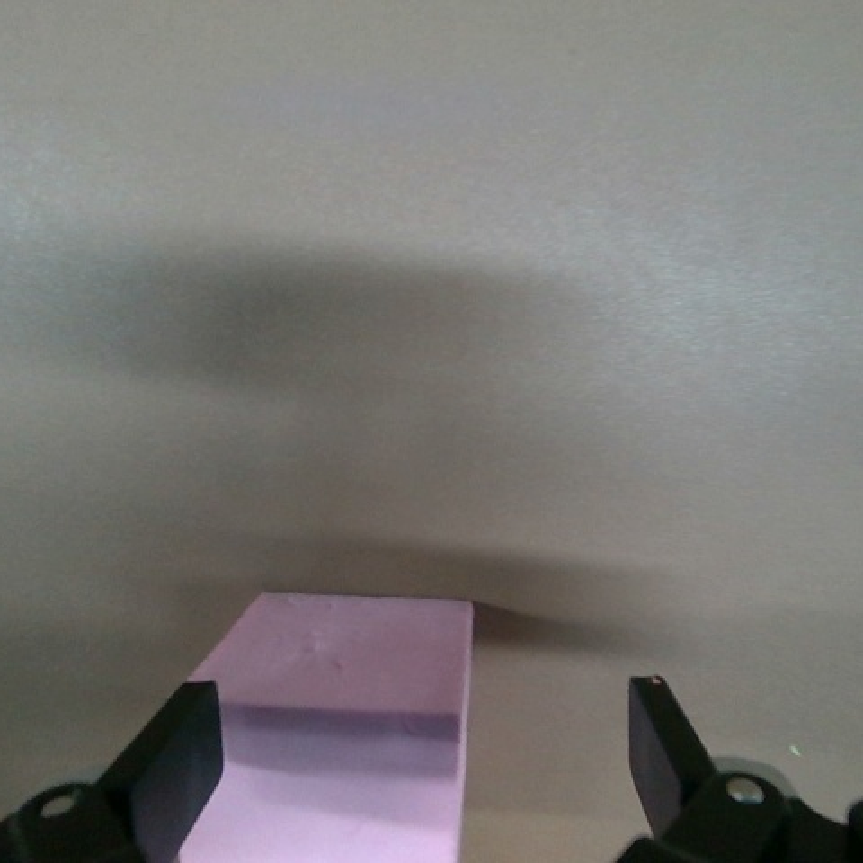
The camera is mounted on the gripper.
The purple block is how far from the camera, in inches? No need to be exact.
Around 6 inches

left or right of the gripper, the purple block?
Left

